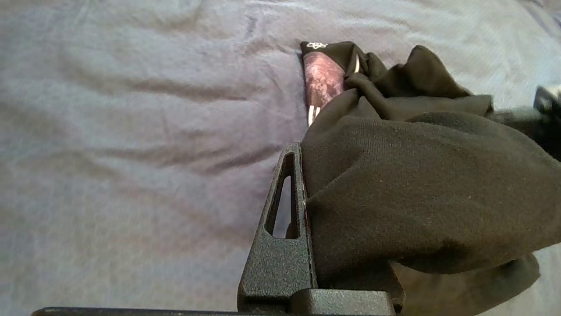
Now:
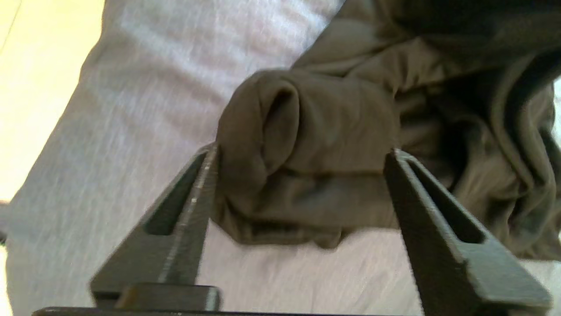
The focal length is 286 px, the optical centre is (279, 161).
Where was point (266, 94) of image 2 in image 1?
moved
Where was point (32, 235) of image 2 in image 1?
out of view
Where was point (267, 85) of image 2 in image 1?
moved
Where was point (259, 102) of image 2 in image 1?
moved
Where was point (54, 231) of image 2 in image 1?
out of view
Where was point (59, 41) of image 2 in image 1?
out of view
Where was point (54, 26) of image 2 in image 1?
out of view
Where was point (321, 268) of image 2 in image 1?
out of view
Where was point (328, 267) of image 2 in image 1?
out of view
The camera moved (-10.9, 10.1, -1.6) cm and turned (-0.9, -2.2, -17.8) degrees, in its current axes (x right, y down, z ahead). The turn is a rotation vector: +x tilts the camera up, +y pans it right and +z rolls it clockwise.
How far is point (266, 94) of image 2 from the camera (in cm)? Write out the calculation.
Match in image 1: it moved, so can't triangulate
Estimated depth ≈ 11.5 cm
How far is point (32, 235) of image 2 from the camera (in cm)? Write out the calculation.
Match in image 1: out of view, so can't triangulate
Estimated depth ≈ 15.8 cm
